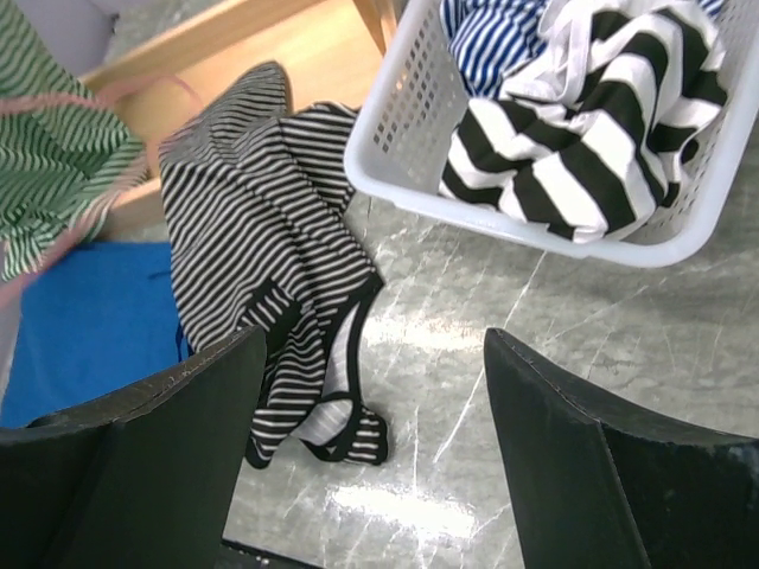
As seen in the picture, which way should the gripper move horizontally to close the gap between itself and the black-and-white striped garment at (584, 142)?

right

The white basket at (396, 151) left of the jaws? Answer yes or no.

no

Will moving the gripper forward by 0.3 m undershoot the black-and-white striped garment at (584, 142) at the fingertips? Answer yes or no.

no

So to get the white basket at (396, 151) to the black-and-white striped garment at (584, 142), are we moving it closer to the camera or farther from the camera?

closer

